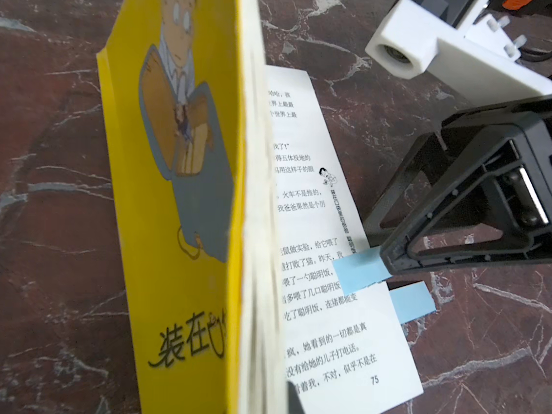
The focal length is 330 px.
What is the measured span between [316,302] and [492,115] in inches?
5.04

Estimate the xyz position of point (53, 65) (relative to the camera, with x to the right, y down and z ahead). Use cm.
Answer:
(-13.4, -8.0, 19.1)

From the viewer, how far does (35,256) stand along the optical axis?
0.504ft

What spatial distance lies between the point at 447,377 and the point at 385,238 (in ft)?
0.304

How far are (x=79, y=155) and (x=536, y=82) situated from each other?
237 mm

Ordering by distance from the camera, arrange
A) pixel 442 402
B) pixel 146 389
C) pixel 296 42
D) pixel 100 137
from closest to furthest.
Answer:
pixel 146 389 → pixel 100 137 → pixel 442 402 → pixel 296 42

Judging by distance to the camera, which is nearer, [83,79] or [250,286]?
[250,286]

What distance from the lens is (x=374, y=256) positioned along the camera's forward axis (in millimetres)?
207

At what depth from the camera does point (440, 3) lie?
6.59 inches

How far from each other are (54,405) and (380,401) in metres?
0.162

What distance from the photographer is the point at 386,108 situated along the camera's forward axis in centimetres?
29.0

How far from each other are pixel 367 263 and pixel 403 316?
0.153 feet

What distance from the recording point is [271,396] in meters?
0.065

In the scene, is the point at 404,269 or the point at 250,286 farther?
the point at 404,269

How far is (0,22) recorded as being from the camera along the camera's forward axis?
0.188 metres

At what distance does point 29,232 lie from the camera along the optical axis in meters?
0.156

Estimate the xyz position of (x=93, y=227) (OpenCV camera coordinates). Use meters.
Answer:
(-0.096, 0.010, 0.168)

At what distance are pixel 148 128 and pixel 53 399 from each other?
0.389ft

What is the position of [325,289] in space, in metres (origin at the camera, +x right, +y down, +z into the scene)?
(0.027, 0.043, 0.184)

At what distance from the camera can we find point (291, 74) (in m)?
0.247

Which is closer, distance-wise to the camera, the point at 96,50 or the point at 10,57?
the point at 10,57

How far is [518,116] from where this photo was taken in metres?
0.156

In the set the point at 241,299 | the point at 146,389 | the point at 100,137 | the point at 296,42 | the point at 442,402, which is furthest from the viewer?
the point at 296,42
